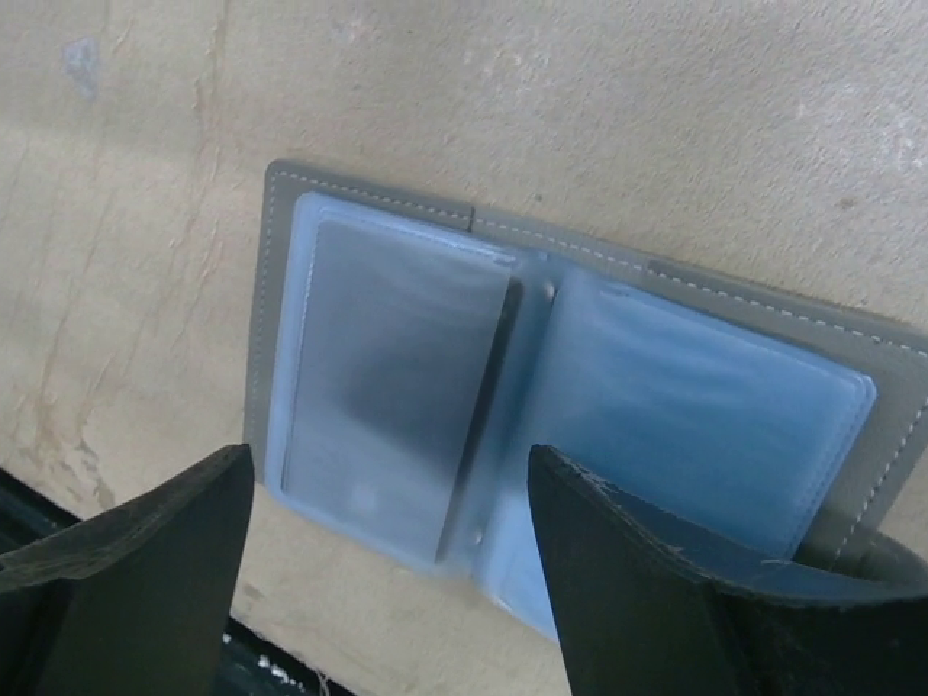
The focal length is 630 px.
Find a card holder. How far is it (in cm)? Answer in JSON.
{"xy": [458, 347], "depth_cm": 15.7}
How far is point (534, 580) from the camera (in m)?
0.167
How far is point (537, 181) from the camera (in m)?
0.147
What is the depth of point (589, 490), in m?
0.108
